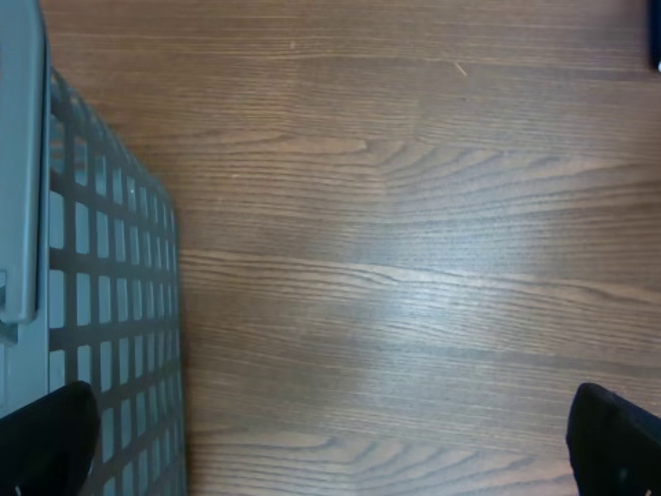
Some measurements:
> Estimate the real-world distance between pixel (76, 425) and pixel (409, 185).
387 mm
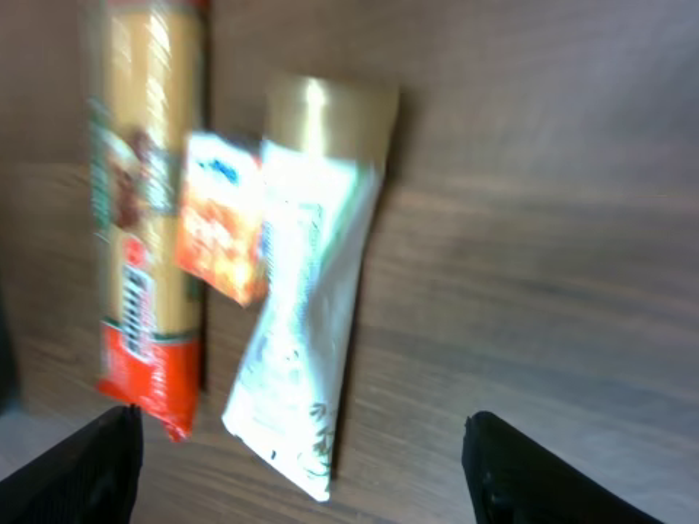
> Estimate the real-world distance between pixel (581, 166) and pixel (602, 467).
115 mm
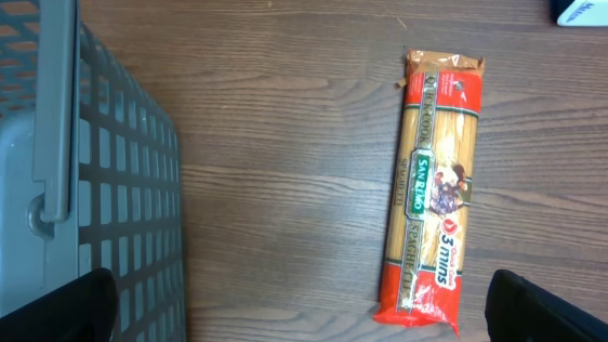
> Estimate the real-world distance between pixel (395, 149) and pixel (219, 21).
284 mm
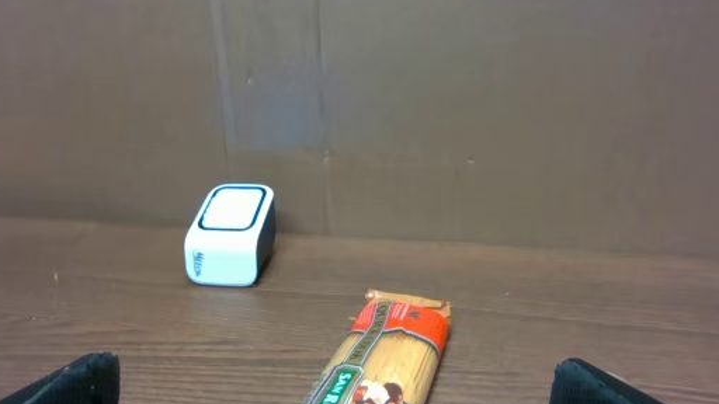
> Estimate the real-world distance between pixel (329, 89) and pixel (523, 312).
364 mm
